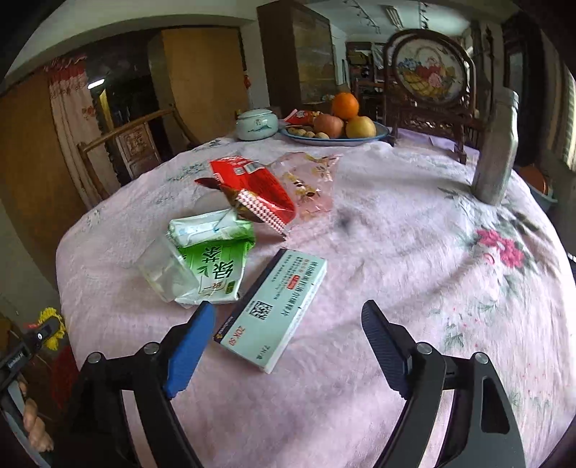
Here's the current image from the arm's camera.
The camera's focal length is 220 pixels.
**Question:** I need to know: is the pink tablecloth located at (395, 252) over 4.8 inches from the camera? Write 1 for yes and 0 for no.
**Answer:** 1

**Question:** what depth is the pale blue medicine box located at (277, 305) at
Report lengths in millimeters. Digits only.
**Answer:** 156

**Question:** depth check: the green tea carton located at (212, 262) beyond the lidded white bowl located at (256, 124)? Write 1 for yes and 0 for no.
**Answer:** 0

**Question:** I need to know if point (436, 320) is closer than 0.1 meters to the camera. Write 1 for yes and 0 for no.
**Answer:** 0

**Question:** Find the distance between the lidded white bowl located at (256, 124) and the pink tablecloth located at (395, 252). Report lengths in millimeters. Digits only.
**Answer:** 554

